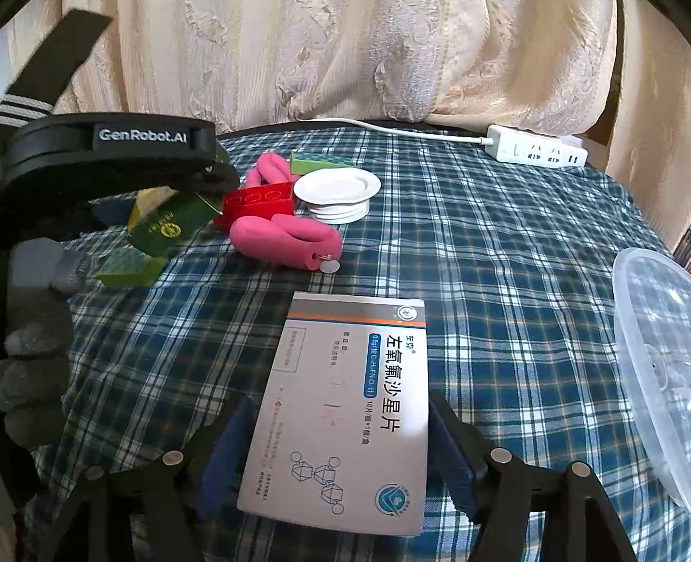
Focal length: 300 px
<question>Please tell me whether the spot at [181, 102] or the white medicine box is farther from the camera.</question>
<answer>the spot at [181, 102]</answer>
